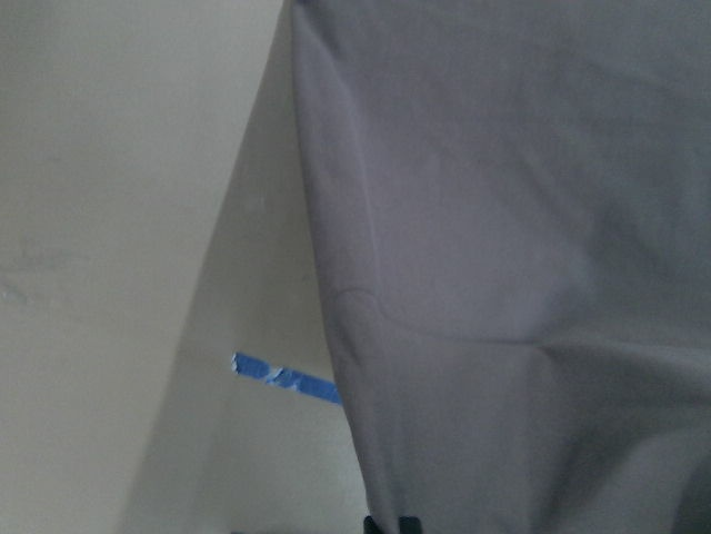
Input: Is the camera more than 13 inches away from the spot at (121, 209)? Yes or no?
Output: no
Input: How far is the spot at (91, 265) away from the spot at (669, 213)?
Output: about 13.1 inches
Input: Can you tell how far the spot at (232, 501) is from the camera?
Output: about 10.7 inches
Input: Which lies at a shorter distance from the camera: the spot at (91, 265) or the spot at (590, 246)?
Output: the spot at (91, 265)
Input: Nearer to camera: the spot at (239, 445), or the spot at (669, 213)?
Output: the spot at (239, 445)
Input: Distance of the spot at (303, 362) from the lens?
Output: about 10.8 inches
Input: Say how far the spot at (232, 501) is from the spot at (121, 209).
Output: about 6.3 inches
